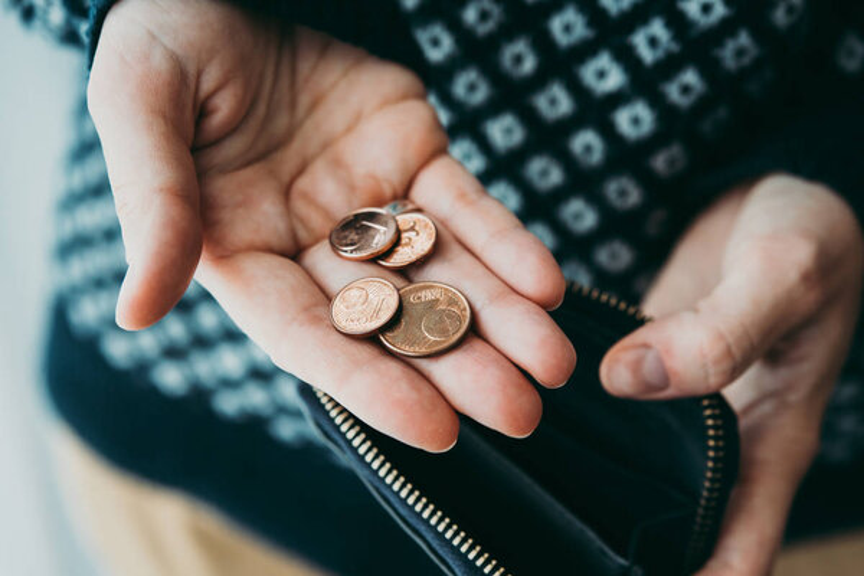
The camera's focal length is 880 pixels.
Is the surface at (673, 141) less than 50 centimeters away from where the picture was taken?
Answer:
Yes.
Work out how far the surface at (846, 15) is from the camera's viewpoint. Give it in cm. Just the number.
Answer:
25.0
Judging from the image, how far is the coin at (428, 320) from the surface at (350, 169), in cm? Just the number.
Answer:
6.1
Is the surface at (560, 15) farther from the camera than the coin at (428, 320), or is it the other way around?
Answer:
surface at (560, 15)
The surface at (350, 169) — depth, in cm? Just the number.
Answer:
23.8
